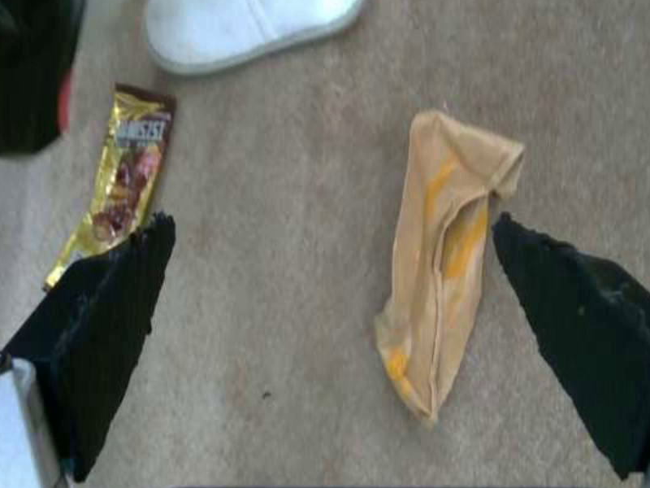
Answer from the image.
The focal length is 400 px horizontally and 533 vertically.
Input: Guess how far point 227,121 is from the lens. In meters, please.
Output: 0.443 meters
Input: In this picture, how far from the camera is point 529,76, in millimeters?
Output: 360 millimeters
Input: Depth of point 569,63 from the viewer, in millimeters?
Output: 353 millimeters
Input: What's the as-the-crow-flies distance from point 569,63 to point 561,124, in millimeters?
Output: 42 millimeters
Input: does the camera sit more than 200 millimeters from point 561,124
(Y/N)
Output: Y
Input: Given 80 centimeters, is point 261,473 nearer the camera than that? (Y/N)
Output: Y
